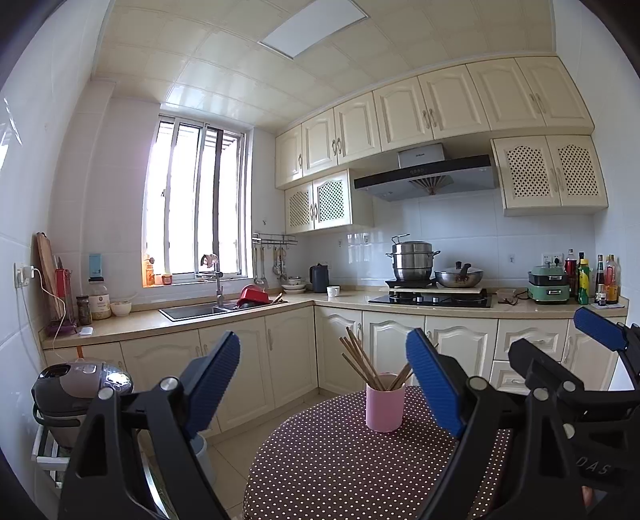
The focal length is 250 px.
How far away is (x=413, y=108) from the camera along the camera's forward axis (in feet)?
4.42

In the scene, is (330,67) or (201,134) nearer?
(330,67)

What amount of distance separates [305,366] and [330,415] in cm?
128.6

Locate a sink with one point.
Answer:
[196,310]

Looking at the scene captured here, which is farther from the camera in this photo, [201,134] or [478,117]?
[201,134]

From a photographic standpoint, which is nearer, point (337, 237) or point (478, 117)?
point (478, 117)

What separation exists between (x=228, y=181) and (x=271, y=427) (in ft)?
6.89

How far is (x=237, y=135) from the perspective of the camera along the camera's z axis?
213.2 centimetres

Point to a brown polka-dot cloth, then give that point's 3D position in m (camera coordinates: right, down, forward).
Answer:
[340,464], at (0.033, 0.364, 0.347)

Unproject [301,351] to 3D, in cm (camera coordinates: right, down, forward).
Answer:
(-15.3, 60.5, 172.0)

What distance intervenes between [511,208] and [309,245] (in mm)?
2015

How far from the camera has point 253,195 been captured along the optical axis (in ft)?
7.15

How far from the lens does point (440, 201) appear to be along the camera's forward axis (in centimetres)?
173.1

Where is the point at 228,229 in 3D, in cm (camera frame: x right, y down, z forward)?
(-86.4, -35.1, 211.7)

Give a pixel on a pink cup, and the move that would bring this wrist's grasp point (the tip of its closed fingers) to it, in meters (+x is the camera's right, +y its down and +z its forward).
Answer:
[385,402], offset (0.127, 0.238, 0.304)

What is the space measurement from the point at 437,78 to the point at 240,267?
2.27m

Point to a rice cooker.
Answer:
[78,386]

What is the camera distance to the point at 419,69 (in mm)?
1235

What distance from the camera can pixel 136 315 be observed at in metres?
1.22

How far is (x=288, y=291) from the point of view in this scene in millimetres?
2256

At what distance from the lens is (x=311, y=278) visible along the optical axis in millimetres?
2277
